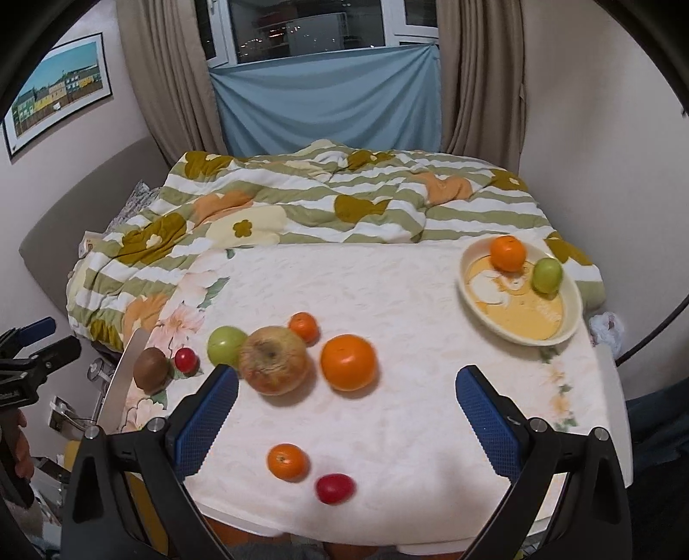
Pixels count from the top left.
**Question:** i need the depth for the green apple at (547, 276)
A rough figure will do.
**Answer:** Around 28 cm.

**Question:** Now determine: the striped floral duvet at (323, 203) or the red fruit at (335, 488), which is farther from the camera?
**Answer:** The striped floral duvet.

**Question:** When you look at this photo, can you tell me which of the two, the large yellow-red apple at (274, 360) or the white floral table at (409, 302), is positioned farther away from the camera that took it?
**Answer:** The white floral table.

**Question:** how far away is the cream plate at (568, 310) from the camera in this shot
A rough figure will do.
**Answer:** Around 27 cm.

